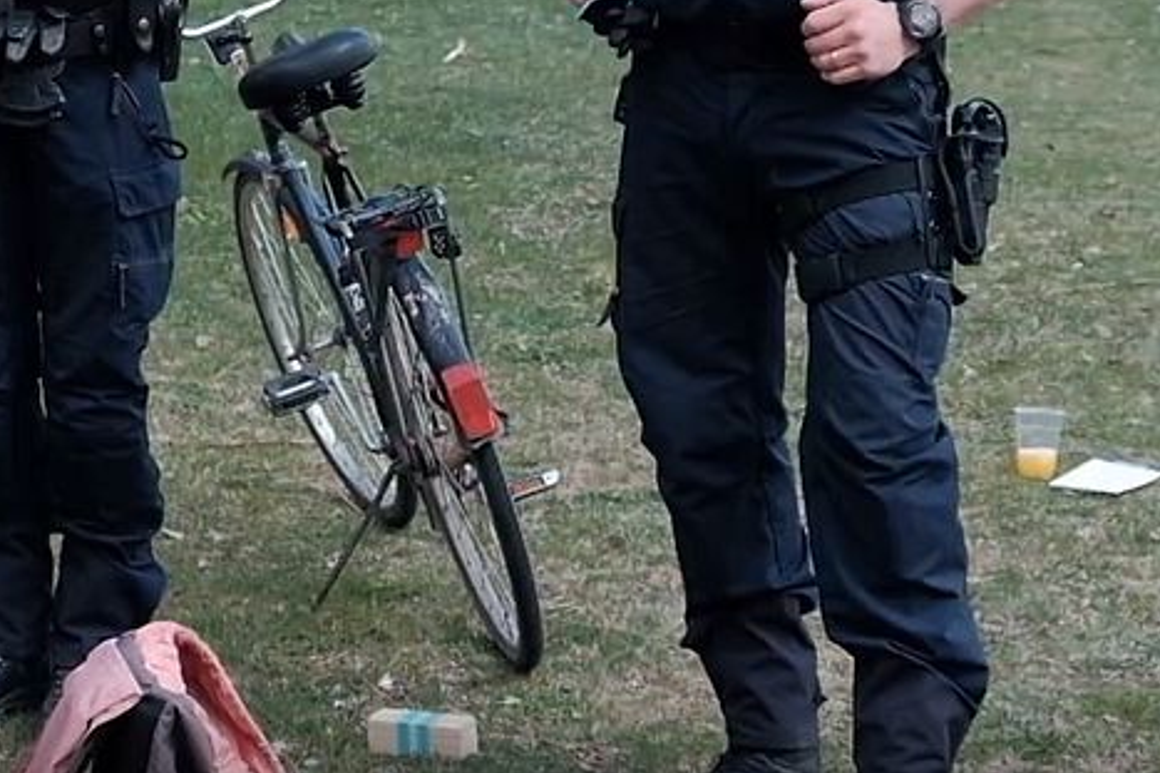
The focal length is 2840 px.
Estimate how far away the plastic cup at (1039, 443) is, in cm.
595.7
